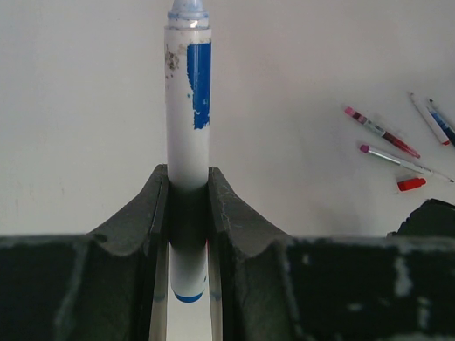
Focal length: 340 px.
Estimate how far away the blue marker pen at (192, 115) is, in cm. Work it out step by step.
Real size: about 1.4 cm
Edge pixels: (166, 115), (209, 115)
Size in pixels = 209 - 166 = 43 px
Distance from the camera = focal length * real size / size in pixels = 340 * 1.4 / 43 = 11.1 cm
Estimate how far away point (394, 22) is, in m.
0.52
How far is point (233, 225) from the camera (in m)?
0.09
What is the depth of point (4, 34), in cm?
42.2
